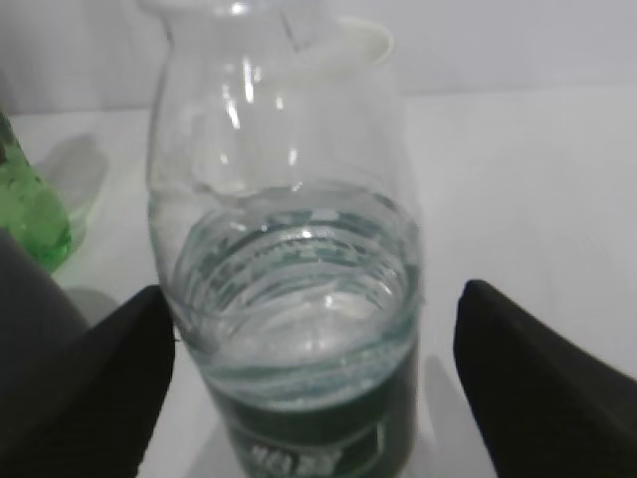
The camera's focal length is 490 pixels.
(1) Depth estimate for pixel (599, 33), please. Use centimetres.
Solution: 32.6 centimetres.
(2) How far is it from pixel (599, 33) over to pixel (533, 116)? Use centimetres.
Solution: 7.3 centimetres.
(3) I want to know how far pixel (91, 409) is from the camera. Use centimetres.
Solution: 8.1 centimetres.
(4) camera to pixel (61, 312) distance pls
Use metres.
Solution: 0.154 metres.
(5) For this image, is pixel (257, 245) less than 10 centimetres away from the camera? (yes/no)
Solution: No.
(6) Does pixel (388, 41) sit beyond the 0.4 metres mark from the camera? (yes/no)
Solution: No.
